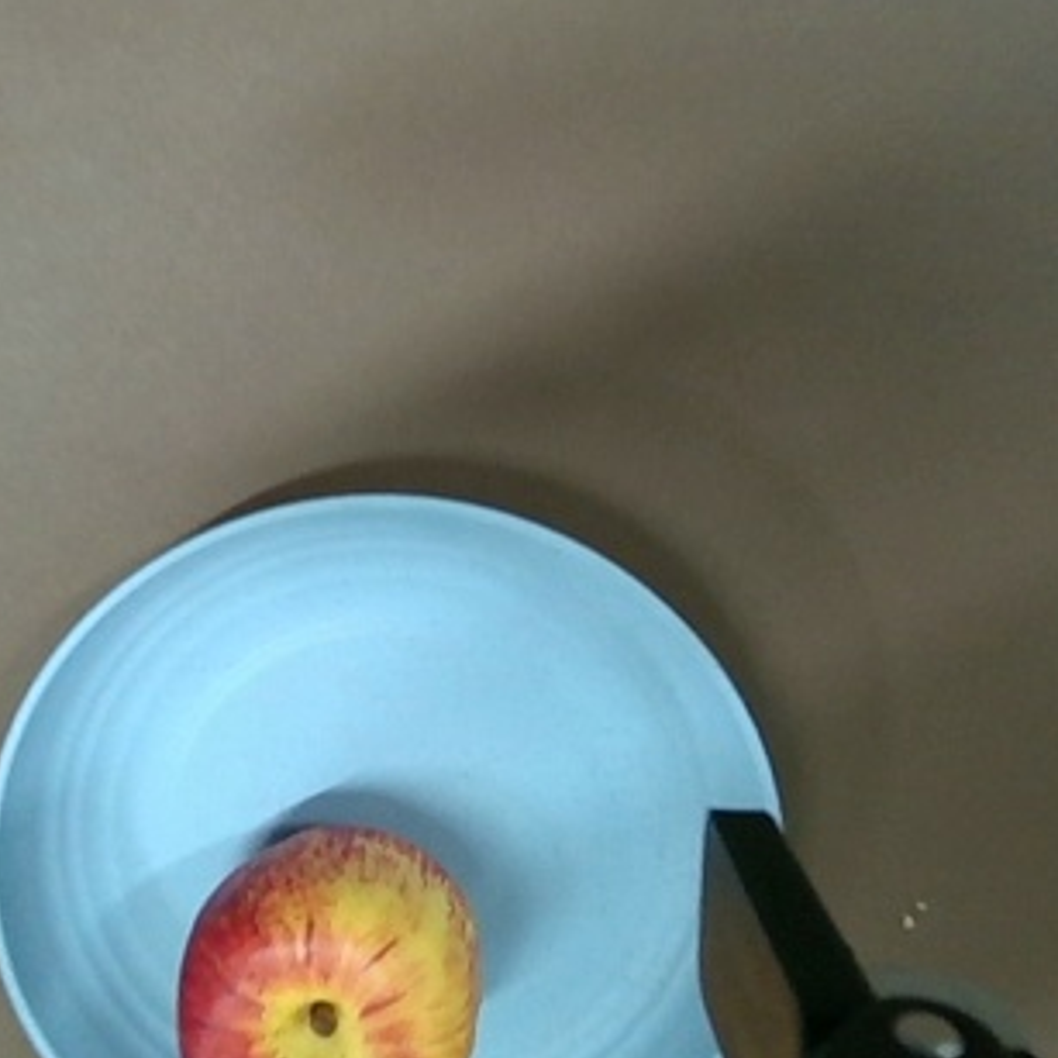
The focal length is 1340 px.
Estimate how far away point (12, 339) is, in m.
0.338
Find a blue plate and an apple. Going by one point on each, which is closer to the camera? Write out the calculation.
Blue plate: at (429, 670), depth: about 34.5 cm
Apple: at (329, 973), depth: about 29.9 cm
Compare the depths: 29.9 < 34.5
Closer: apple
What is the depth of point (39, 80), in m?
0.328
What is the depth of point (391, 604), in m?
0.342
